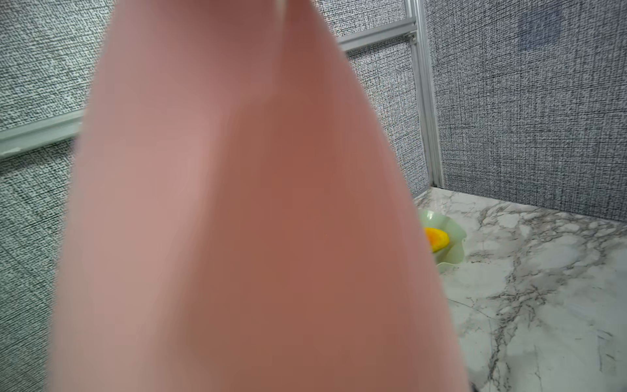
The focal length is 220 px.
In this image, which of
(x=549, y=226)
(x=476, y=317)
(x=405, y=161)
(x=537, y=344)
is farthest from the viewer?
(x=405, y=161)

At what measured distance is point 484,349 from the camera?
30.7 cm

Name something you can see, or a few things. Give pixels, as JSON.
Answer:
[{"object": "bottle", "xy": [237, 220]}]

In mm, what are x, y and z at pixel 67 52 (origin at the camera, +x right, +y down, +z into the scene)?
(-399, -217, 344)

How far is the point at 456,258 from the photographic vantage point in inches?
17.70

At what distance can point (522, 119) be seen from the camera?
0.51m

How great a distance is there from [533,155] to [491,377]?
48.0cm

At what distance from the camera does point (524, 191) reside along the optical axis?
21.93 inches

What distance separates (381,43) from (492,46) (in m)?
0.25

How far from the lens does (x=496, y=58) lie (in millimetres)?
499

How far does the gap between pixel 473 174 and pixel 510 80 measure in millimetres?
243

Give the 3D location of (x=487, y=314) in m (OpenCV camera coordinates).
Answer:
(0.263, 0.168, 0.344)

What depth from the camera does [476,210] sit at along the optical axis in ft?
1.81

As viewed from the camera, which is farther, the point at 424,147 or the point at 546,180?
the point at 424,147

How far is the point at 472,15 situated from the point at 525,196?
43.2 centimetres

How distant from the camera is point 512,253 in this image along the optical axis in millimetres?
419

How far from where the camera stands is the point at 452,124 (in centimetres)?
64.3

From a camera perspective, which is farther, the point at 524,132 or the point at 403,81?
the point at 403,81
